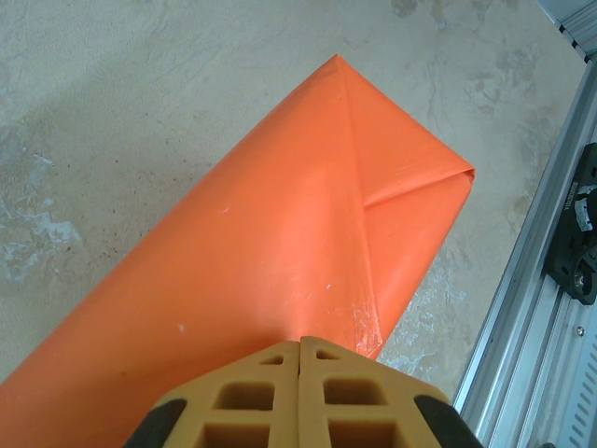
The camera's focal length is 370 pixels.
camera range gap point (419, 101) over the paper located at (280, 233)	25.2 cm
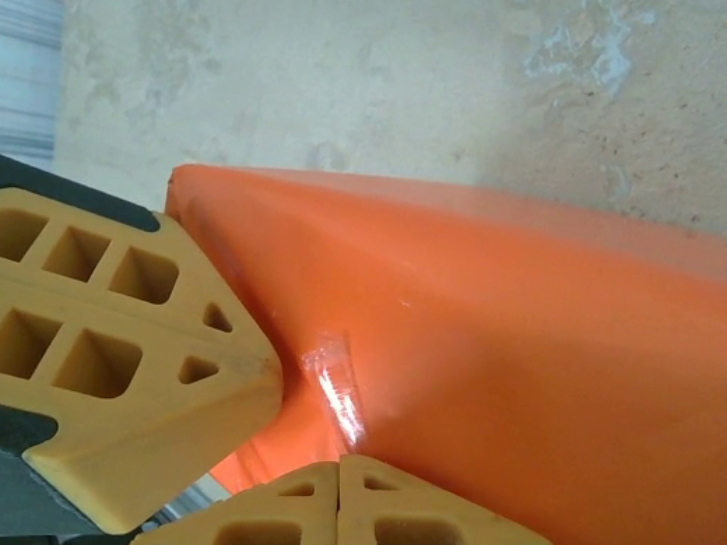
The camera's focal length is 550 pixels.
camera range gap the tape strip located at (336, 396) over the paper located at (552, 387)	2.4 cm
